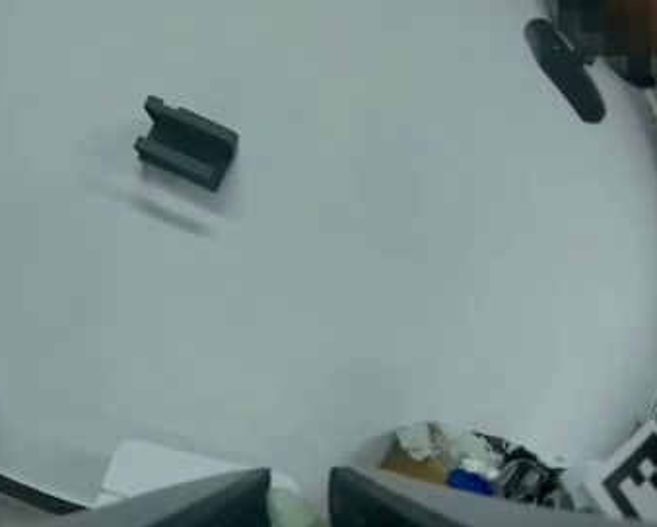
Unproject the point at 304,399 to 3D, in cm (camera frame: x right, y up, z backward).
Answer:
(-5.6, -33.4, -66.4)

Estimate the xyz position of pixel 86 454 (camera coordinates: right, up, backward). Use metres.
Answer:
(-0.620, -0.462, -0.492)

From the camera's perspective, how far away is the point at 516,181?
79.0 cm

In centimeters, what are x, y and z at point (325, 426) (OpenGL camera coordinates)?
(-0.1, -42.8, -69.1)

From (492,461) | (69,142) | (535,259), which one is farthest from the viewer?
(535,259)

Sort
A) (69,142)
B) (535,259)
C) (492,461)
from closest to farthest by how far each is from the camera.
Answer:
1. (69,142)
2. (492,461)
3. (535,259)

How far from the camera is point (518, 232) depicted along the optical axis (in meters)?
0.809

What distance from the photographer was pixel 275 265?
612mm

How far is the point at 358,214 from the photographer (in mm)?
655

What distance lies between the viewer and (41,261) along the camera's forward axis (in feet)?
1.479

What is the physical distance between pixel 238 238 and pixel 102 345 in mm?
383

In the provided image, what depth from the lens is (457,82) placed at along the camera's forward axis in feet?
2.311

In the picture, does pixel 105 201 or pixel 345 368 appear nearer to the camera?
pixel 105 201

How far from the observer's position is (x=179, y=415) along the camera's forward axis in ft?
1.870

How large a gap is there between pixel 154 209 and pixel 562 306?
1285 mm

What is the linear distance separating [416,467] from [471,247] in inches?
24.26

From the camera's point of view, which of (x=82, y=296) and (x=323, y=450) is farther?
(x=323, y=450)

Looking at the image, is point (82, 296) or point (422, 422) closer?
point (82, 296)

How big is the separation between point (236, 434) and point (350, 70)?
894 millimetres

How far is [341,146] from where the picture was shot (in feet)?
2.064

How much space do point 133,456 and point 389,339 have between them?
0.635 metres

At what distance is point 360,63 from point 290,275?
19.73 inches

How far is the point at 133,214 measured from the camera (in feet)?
1.690
